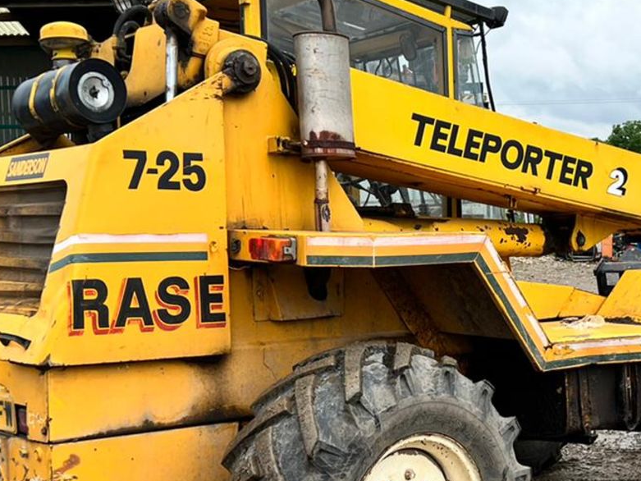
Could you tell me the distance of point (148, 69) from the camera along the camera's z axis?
4.25 m

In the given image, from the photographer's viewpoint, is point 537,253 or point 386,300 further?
point 537,253

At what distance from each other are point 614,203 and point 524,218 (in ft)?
1.41

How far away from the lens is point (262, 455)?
351 cm

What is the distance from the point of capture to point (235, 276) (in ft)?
13.2

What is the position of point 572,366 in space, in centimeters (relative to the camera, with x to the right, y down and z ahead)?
(100, 50, 444)

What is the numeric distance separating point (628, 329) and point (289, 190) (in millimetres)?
1783

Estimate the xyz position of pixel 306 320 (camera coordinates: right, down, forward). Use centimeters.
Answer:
(-5, 30, 422)

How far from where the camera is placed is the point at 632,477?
21.2 feet

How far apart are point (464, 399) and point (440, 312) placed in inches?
28.5

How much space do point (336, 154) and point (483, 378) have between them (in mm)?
1432

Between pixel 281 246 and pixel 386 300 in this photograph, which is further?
pixel 386 300

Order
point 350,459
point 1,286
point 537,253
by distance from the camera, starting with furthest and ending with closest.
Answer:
point 537,253
point 1,286
point 350,459

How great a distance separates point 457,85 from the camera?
4997 mm

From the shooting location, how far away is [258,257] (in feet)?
12.6

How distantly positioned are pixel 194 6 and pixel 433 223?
1442mm

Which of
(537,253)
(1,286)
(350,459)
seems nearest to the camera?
(350,459)

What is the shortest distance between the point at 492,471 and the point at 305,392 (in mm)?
783

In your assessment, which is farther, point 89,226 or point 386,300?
point 386,300

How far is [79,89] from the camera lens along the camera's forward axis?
386 cm

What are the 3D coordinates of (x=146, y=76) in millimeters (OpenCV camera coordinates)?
(-626, -592, 4246)

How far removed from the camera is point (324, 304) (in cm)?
428

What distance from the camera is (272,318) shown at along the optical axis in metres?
4.11
